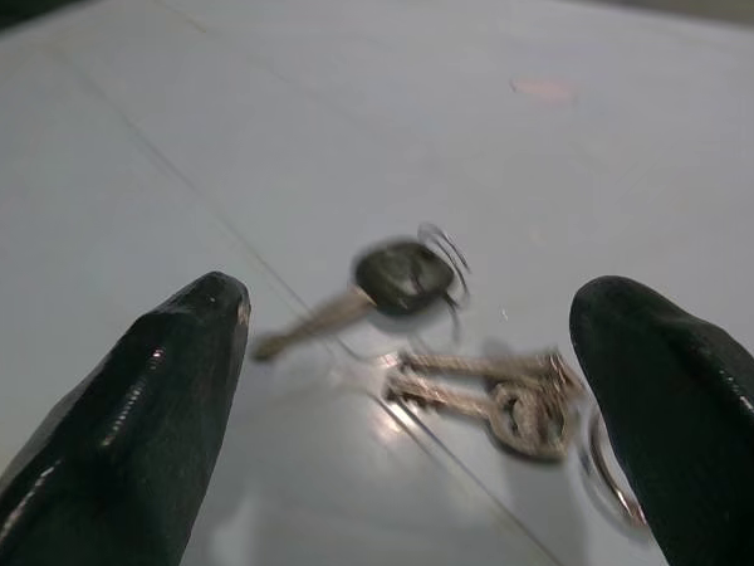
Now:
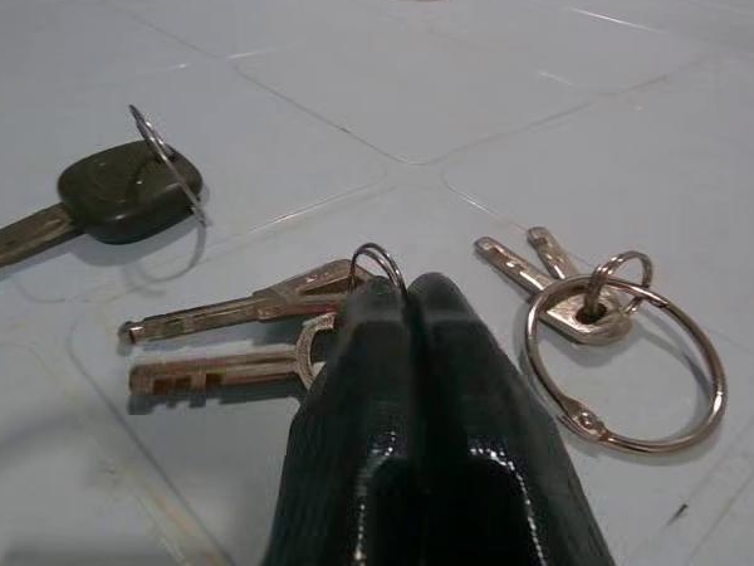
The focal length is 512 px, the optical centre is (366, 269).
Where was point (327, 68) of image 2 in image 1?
[498, 169]
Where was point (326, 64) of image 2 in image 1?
[496, 165]
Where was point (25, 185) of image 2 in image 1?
[312, 259]
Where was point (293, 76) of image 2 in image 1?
[474, 174]
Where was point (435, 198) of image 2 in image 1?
hidden
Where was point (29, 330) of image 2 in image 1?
[361, 378]
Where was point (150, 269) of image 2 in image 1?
[427, 341]
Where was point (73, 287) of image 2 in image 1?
[378, 348]
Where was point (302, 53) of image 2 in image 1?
[473, 151]
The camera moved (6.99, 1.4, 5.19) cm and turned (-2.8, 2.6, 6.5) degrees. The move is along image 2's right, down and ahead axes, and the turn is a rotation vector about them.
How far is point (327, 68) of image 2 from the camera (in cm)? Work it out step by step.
Match in image 1: (498, 169)
Lens distortion: small
With the camera's turn undone = (498, 169) rotated by (2.8, -2.6, -6.5) degrees = (461, 131)
Disparity in x = 461 − 327 = 134 px
Pixels from centre = 461 − 366 = 95 px
Depth = (focal length × move right − pixels from centre × move ahead) ÷ disparity = (512 × 6.99 − 95 × 5.19) ÷ 134 = (3578.88 − 493.05) ÷ 134 = 3085.83 ÷ 134 = 23.0 cm
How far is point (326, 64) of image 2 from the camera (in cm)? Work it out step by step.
Match in image 1: (496, 165)
Lens distortion: small
With the camera's turn undone = (496, 165) rotated by (2.8, -2.6, -6.5) degrees = (459, 127)
Disparity in x = 459 − 326 = 133 px
Pixels from centre = 459 − 366 = 93 px
Depth = (focal length × move right − pixels from centre × move ahead) ÷ disparity = (512 × 6.99 − 93 × 5.19) ÷ 133 = (3578.88 − 482.67) ÷ 133 = 3096.21 ÷ 133 = 23.3 cm
